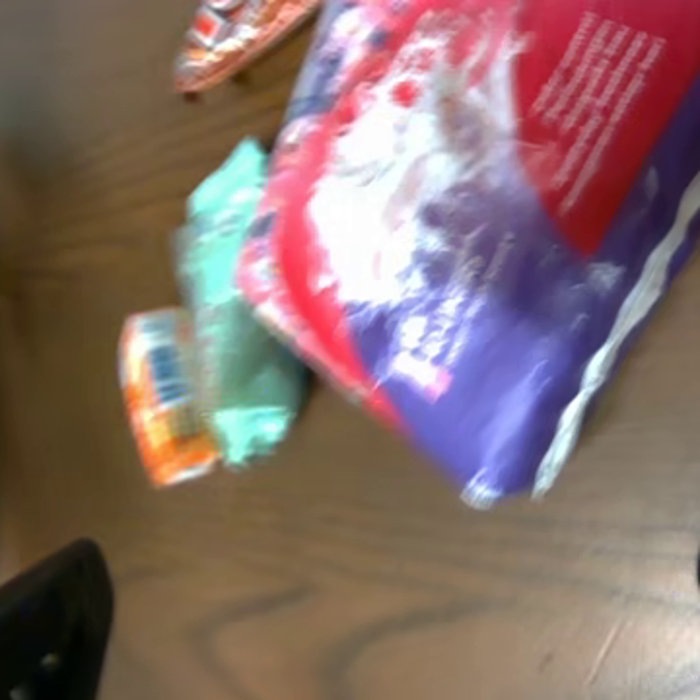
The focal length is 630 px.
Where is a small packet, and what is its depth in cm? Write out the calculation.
Pixel: (179, 450)
Edges: (145, 314), (184, 479)
Size in the image = √((184 - 145)² + (479 - 314)²) = 170 px
Actual size ≈ 7.5 cm
Depth = focal length · actual size / size in the image = 630 · 7.5 / 170 = 27.8 cm
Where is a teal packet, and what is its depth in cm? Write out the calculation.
Pixel: (251, 376)
Edges: (213, 174), (264, 453)
Size in the image = √((264 - 213)² + (453 - 174)²) = 284 px
Actual size ≈ 11.7 cm
Depth = focal length · actual size / size in the image = 630 · 11.7 / 284 = 26.0 cm
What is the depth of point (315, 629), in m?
0.274
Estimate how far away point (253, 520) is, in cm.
29.9
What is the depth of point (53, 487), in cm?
43.7
